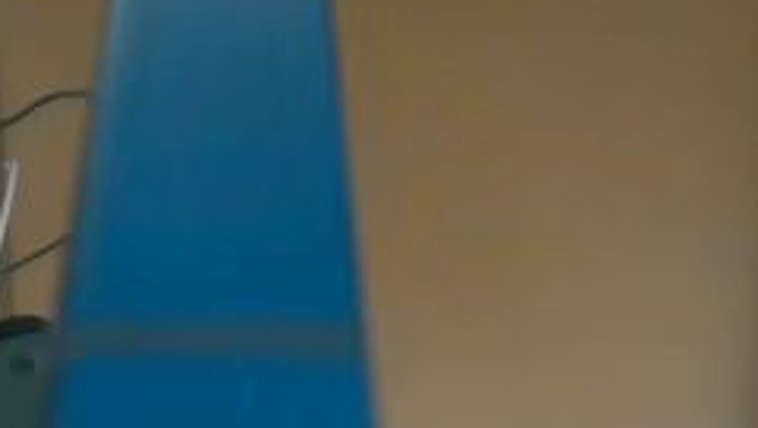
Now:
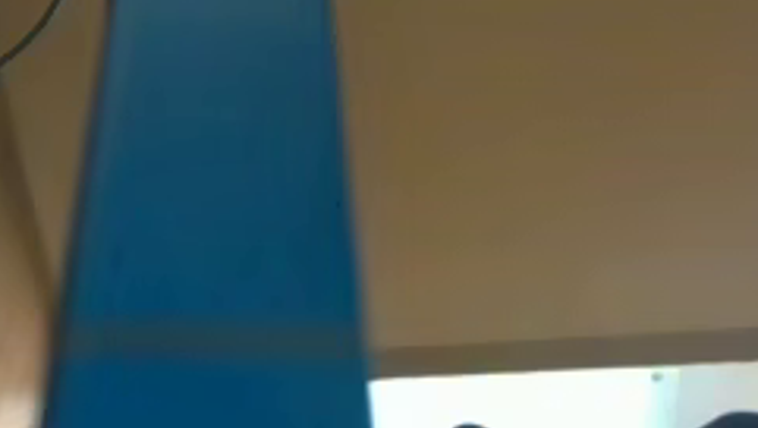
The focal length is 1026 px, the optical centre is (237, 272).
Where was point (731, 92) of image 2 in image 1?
[616, 373]
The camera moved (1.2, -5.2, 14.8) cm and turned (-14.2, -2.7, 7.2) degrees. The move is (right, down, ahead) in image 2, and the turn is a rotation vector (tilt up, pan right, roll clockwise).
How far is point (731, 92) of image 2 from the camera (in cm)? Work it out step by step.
Match in image 1: (616, 373)
Lens distortion: small
Without the rotation = (616, 373) rotated by (14.2, 2.7, -7.2) degrees = (671, 64)
Shift in x = 671 − 731 = -60 px
Pixels from centre = 671 − 237 = 434 px
Depth = (focal length × move right − pixels from centre × move ahead) ÷ shift = (1026 × 1.2 − 434 × 14.8) ÷ (-60) = (1231.2 − 6423.2) ÷ (-60) = -5192 ÷ (-60) = 86.5 cm
